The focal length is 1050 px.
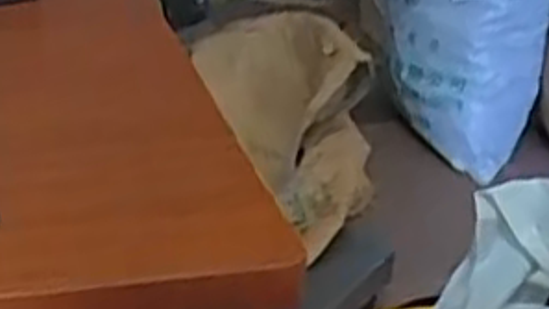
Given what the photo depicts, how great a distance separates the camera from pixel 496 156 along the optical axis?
1.78 m

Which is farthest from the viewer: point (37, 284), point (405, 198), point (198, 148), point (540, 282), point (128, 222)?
point (405, 198)

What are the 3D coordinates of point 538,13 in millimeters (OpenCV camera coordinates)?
(406, -220, 1691)

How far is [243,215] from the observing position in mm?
584

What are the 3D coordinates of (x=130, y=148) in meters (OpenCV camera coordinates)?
(-0.083, -0.003, 0.601)

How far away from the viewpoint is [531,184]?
81.3 cm

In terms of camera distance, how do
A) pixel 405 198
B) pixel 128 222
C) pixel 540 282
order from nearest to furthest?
1. pixel 128 222
2. pixel 540 282
3. pixel 405 198

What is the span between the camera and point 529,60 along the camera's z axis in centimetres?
172.1

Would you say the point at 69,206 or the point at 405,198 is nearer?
the point at 69,206

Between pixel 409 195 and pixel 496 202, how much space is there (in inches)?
37.38

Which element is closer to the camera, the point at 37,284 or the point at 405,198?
the point at 37,284

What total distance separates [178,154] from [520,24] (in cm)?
117.4

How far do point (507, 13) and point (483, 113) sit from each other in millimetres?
171

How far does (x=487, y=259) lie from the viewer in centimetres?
81.8

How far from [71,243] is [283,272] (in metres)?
0.11

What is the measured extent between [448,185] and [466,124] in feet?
0.39

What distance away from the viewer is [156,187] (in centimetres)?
57.6

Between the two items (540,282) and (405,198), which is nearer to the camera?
(540,282)

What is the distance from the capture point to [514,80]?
5.626 feet

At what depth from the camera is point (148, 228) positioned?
56.0 centimetres

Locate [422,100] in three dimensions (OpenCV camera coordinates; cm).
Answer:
(24.0, -9.0, 177.9)

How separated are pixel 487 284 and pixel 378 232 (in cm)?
90.0

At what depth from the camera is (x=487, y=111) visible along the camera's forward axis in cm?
174.2
